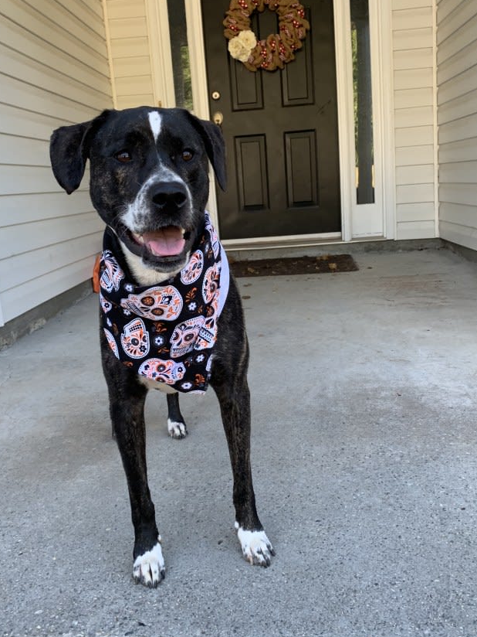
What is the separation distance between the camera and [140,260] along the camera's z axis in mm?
1437

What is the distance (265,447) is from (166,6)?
4547 mm

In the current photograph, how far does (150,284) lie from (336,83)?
4.38 meters

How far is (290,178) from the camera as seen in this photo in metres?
5.40

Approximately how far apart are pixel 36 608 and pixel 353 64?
503cm

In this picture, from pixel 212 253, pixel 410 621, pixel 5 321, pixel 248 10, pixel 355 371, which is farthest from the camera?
pixel 248 10

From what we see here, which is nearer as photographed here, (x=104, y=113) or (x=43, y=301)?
(x=104, y=113)

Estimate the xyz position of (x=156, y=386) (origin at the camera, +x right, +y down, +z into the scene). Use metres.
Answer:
(-0.22, 0.18, 1.54)

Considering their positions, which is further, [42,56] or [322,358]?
[42,56]

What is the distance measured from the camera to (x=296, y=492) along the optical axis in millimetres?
1745

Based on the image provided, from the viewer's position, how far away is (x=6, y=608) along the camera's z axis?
1337 millimetres

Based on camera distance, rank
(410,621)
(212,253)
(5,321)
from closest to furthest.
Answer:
(410,621), (212,253), (5,321)

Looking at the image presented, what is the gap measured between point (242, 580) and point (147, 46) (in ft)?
16.3

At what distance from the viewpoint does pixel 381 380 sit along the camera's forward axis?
8.33ft

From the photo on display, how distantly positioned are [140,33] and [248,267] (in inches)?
93.3

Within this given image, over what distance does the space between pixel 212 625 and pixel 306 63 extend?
4935 mm

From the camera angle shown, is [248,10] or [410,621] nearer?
[410,621]

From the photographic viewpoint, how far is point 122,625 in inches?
49.9

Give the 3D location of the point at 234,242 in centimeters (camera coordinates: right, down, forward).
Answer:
(-4, -74, 558)

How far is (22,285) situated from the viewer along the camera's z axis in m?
3.43

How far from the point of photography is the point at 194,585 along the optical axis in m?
1.38

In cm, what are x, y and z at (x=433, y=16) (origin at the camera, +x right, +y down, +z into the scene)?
(171, -264, 502)

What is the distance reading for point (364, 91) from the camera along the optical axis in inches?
204
